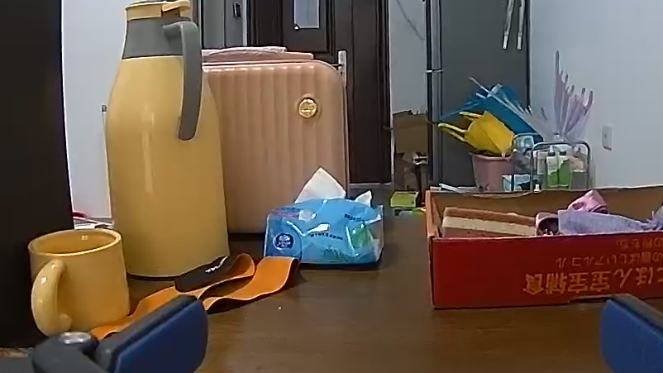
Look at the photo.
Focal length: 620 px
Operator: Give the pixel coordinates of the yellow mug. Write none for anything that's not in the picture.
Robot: 78,284
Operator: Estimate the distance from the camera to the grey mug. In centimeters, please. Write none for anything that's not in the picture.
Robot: none
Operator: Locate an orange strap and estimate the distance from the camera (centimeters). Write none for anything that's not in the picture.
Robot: 236,288, 61.4 cm
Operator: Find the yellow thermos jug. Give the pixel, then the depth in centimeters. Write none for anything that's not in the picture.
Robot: 165,143, 62.7 cm
